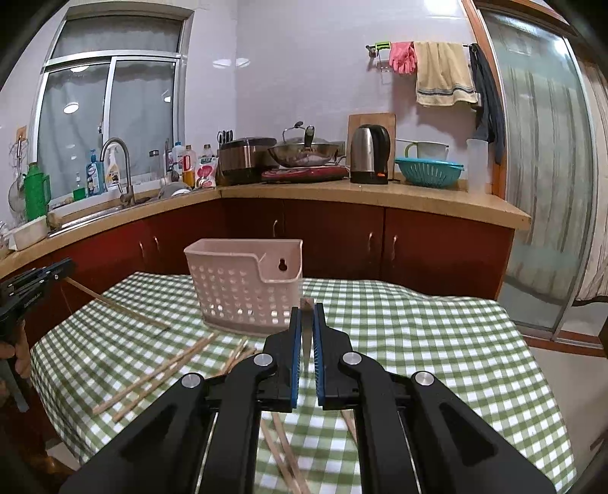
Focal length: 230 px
1. camera to point (293, 131) distance pls
33.5 inches
2. which is deeper point (395, 251) or point (216, 127)
point (216, 127)
3. Does the camera see point (182, 323) at a greater distance than point (327, 231)?
no
4. What is the depth value of point (471, 219)?
18.5 inches
5. distance camera point (234, 263)
12.6 inches
